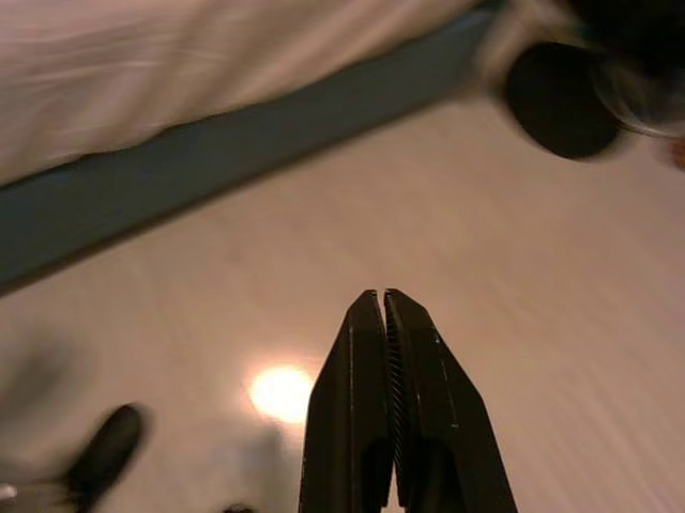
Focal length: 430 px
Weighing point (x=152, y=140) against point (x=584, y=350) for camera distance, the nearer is point (x=152, y=140).
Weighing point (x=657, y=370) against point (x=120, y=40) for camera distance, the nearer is point (x=120, y=40).
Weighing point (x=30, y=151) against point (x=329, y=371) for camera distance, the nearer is point (x=329, y=371).
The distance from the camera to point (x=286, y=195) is 83.1 cm.
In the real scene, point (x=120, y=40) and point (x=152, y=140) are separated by 16.1 cm, point to point.
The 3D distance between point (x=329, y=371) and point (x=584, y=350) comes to 86.2 cm.
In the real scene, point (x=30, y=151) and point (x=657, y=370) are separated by 104.2 cm, point to point.
